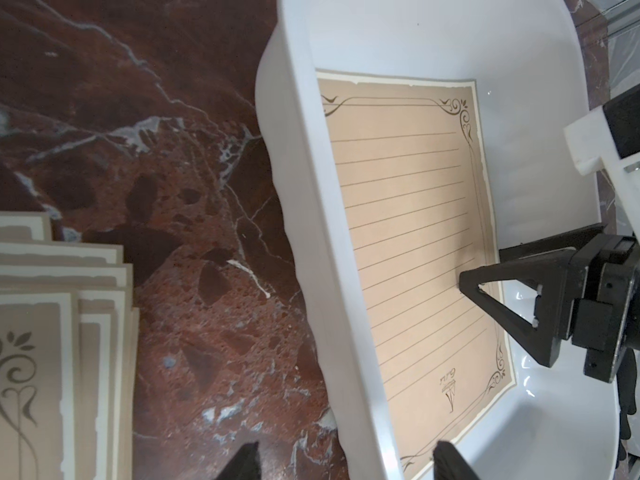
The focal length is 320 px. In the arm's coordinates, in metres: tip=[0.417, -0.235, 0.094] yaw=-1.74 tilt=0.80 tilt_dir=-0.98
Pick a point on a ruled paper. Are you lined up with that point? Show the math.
Ruled paper: pixel (400, 125)
Going straight down, the gripper lands at: (254, 394)
Offset right in the picture: about 0.097 m
Offset up in the picture: about 0.153 m
Picture right, in the arm's axes = (cos(yaw), sin(yaw)) = (cos(-1.74), sin(-1.74)) = (-0.168, -0.986)
Picture up, in the arm's axes = (-sin(yaw), cos(yaw)) = (0.986, -0.168)
Move = offset right * picture right + offset up * picture up = 0.097 * (-0.168, -0.986) + 0.153 * (0.986, -0.168) = (0.135, -0.121) m
Target = tip + move = (0.417, -0.235) + (0.135, -0.121) = (0.552, -0.356) m
Length of the move = sqrt(0.135^2 + (-0.121)^2) = 0.181 m
Lined up (within 0.02 m)? 0.181 >= 0.02, so no
